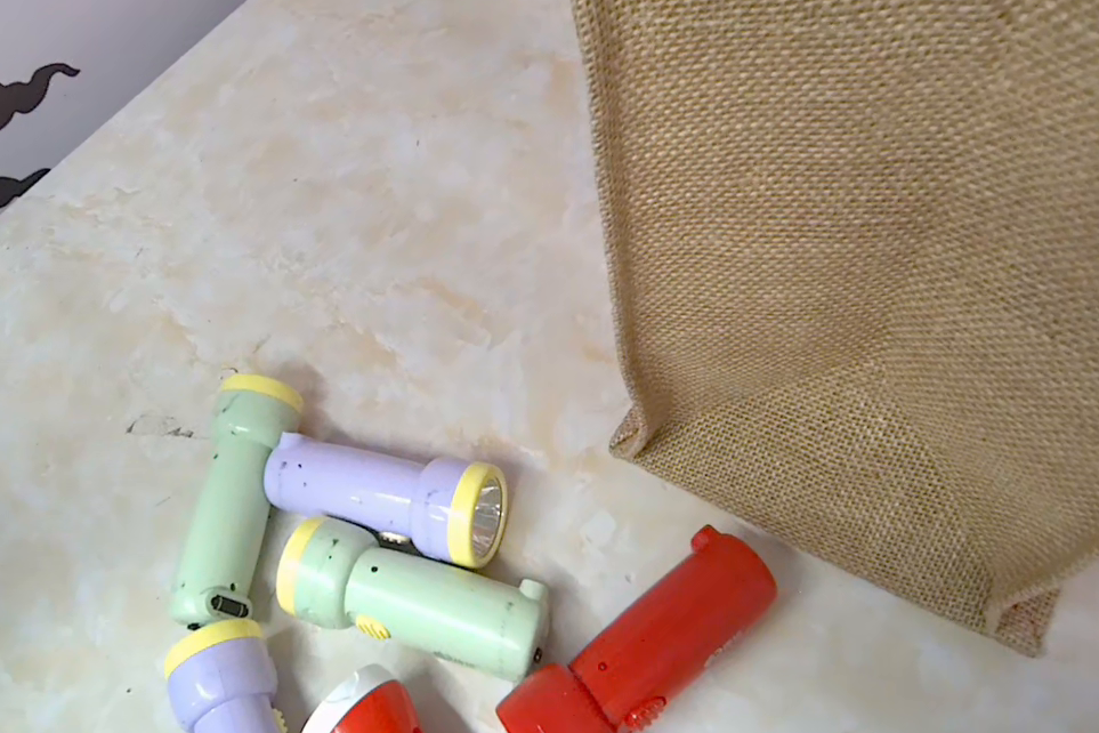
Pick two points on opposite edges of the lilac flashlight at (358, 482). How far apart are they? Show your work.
True size ≈ 12.3 cm
Edges: (269, 458), (504, 523)
Size in the image = √((504 − 269)² + (523 − 458)²) = 244 px
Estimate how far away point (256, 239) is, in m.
0.52
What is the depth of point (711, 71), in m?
0.20
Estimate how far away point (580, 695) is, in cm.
29.8
